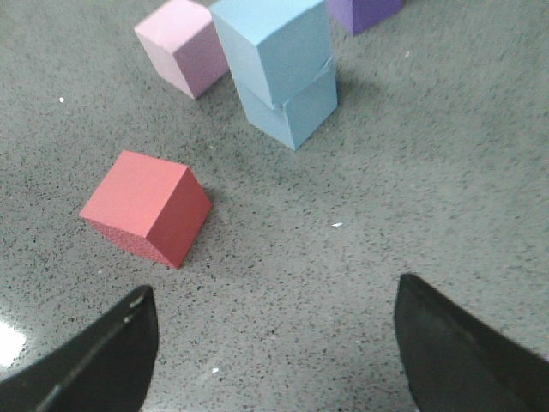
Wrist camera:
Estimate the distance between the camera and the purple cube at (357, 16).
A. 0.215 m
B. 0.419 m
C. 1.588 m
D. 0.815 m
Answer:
B.
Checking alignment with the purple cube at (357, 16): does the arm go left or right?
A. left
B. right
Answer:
B.
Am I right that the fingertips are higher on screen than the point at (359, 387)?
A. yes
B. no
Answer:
A.
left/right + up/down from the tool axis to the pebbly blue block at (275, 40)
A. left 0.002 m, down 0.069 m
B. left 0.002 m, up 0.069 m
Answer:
B.
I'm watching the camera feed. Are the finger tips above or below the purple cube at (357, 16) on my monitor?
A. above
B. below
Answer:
B.
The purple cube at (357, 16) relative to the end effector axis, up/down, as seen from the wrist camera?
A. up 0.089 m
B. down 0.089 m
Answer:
A.
